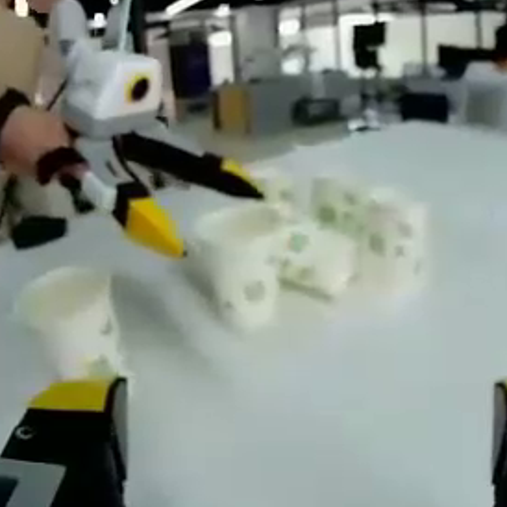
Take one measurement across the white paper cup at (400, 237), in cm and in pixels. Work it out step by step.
True size ≈ 6.0 cm
Endpoints: (359, 237), (428, 237)
Size in pixels = 428 - 359 = 69 px
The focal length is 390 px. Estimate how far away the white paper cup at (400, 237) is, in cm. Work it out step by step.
Distance = focal length × true size / size in pixels = 390 × 6.0 / 69 = 33.9 cm
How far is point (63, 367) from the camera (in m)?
0.191
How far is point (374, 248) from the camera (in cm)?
33.1
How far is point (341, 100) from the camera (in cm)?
531.6
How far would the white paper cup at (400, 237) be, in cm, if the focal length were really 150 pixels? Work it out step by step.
Distance = focal length × true size / size in pixels = 150 × 6.0 / 69 = 13.0 cm
